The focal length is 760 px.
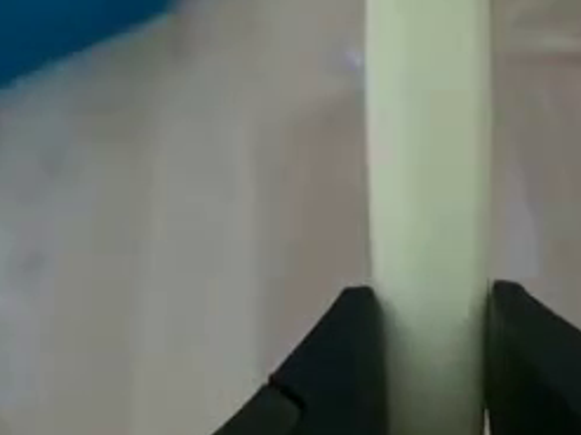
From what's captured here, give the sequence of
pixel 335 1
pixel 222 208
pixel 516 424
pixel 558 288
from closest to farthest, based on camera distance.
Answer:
pixel 516 424
pixel 558 288
pixel 222 208
pixel 335 1

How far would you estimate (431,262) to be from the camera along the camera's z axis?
99mm

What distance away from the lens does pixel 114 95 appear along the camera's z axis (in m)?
0.360

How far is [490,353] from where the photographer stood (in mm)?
93

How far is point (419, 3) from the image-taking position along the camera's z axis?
0.344 feet

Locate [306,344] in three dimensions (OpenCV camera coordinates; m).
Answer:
(0.002, 0.014, 0.086)

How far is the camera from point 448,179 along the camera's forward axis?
101 millimetres

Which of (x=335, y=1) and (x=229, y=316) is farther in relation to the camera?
(x=335, y=1)

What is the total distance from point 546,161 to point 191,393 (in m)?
0.137

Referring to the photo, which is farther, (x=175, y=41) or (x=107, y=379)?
(x=175, y=41)

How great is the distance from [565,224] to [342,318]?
0.151m

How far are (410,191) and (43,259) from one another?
0.249 meters

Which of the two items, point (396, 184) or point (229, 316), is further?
point (229, 316)

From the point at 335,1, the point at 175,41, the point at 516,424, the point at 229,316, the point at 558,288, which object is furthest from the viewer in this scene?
the point at 175,41

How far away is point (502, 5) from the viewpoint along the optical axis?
0.280m

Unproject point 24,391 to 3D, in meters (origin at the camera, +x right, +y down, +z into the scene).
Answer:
(-0.095, 0.062, 0.287)

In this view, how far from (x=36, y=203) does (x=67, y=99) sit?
5.9cm

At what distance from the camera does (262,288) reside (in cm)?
26.4

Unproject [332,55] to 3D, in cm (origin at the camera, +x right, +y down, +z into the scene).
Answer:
(1.8, -6.6, 30.8)

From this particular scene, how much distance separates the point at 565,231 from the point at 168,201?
0.509 feet

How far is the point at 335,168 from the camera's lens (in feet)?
0.905

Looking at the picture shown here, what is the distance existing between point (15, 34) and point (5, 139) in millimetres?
51

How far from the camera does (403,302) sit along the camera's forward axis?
0.326 ft
